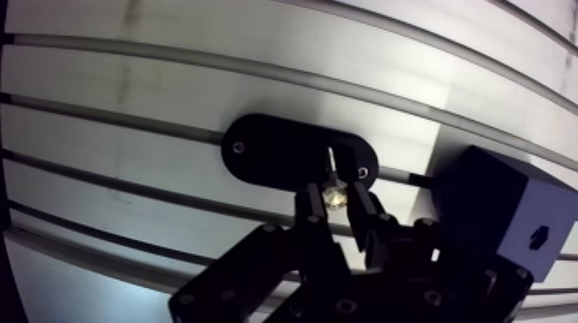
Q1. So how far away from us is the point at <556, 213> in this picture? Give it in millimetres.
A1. It's roughly 160 millimetres from the lens.

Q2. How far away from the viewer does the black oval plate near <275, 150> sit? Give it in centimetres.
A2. 20.7 centimetres or so.

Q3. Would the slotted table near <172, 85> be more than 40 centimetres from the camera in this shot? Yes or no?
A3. no

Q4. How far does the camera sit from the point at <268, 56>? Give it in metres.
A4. The point at <268, 56> sits about 0.198 metres away.

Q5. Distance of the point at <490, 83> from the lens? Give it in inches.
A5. About 7.9 inches.

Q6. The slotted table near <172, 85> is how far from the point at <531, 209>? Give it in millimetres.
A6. Straight line: 243 millimetres.

